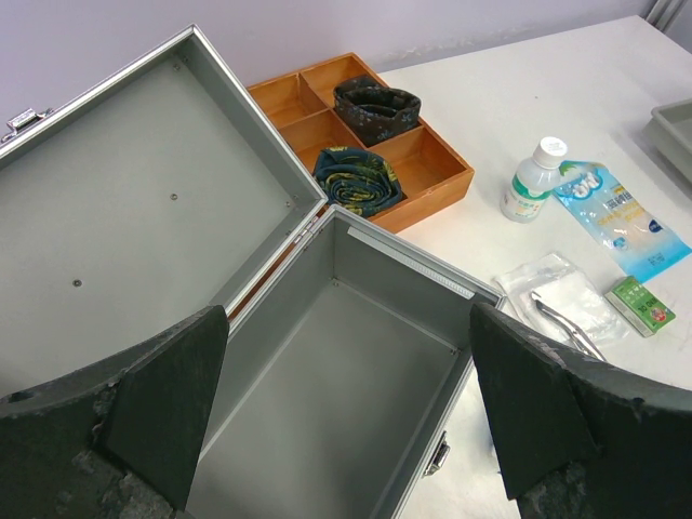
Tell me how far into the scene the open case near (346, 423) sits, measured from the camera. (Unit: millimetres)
370

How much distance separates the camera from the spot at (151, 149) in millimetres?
294

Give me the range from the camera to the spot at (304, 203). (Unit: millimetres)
361

